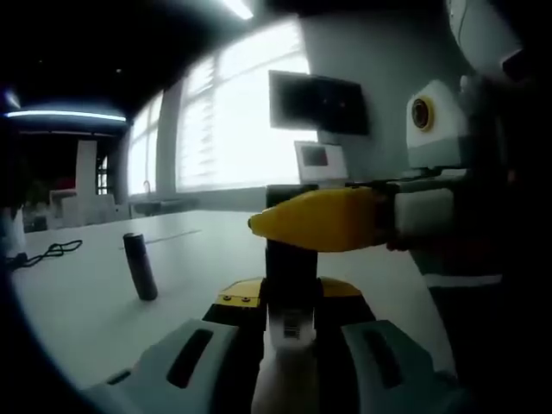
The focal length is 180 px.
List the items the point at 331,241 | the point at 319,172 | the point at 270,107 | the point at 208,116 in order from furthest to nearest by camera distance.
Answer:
1. the point at 208,116
2. the point at 319,172
3. the point at 270,107
4. the point at 331,241

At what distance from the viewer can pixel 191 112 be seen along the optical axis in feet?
6.09

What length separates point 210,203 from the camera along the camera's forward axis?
1744mm

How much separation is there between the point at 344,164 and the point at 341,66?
80.8cm

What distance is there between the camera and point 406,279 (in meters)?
0.18

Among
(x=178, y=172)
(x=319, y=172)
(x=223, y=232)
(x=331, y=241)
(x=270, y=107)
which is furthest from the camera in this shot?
(x=178, y=172)

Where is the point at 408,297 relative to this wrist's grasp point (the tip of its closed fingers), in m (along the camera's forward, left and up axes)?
(0.019, -0.138, -0.052)

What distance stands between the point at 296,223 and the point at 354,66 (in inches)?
59.81

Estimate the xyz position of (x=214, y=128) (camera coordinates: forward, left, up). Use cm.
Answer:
(168.3, 69.5, 76.0)

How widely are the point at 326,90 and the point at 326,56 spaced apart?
57.7cm

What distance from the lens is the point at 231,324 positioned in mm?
65

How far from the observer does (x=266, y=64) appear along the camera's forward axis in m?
1.40

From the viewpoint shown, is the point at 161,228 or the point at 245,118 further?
the point at 245,118

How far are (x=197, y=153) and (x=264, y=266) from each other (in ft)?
6.14

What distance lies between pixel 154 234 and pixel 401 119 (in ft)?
4.76

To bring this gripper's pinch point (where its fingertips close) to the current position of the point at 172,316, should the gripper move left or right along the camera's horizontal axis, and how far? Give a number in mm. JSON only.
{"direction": "left", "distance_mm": 108}

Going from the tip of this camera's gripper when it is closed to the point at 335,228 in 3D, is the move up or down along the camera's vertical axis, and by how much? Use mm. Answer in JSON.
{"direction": "up", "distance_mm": 40}

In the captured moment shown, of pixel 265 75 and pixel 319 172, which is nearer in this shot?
pixel 319 172

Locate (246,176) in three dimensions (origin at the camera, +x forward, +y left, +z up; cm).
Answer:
(153.4, 30.6, 22.1)

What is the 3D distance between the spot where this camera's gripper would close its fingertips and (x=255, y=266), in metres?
0.17

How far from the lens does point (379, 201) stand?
0.230 feet

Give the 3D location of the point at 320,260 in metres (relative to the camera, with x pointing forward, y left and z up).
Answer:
(0.288, -0.063, -0.097)

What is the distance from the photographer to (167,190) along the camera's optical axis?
2.10m

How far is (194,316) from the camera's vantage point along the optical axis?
142mm

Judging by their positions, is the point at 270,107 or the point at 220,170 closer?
the point at 270,107

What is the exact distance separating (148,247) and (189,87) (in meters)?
2.46

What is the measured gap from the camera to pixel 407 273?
0.632 ft
